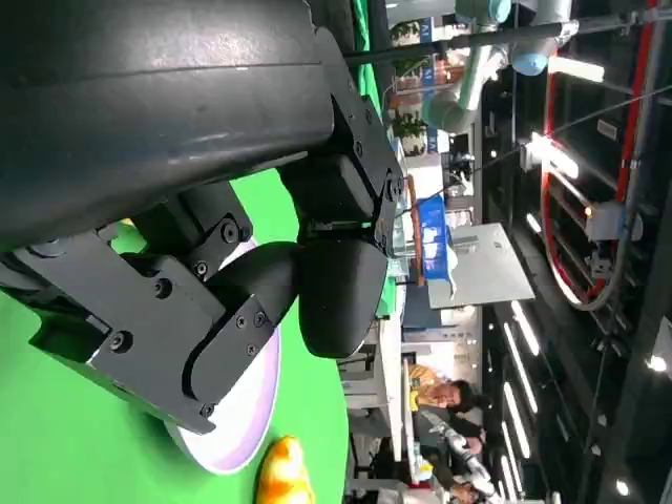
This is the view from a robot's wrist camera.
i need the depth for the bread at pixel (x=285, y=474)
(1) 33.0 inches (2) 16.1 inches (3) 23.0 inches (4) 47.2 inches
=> 2
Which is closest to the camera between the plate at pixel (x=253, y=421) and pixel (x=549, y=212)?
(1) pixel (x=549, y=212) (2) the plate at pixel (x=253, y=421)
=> 2
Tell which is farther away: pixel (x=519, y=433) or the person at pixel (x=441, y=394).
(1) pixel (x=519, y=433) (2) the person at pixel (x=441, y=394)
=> 1
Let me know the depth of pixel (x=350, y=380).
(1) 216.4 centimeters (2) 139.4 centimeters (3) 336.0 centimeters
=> 2
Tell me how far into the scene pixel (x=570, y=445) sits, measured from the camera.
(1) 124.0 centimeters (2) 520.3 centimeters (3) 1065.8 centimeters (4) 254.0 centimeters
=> 2
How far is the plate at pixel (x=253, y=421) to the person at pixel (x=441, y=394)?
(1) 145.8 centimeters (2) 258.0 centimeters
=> 2
